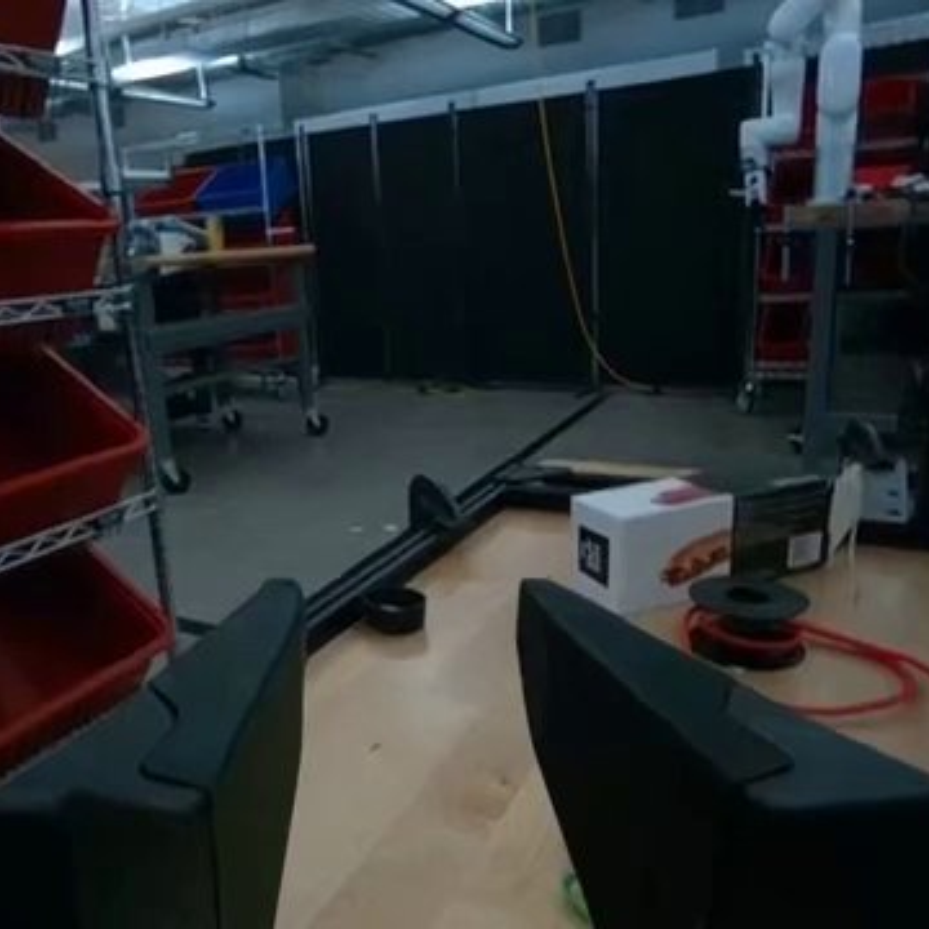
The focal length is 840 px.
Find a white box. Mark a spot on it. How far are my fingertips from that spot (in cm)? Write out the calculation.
Where the fingertips would meet: at (423, 618), depth ≈ 11.0 cm
White box: at (654, 527), depth ≈ 55.4 cm
Ahead = object depth - fingertip depth = 55.4 - 11.0 = 44.4 cm
Right of the fingertips ≈ 19.4 cm
Down from the fingertips ≈ 1.8 cm
Total distance = √(ahead² + right² + down²) = √(44.4² + 19.4² + 1.8²) = 48.5 cm
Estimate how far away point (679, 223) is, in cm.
409.6
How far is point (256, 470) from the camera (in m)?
3.69
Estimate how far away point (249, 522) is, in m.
3.03
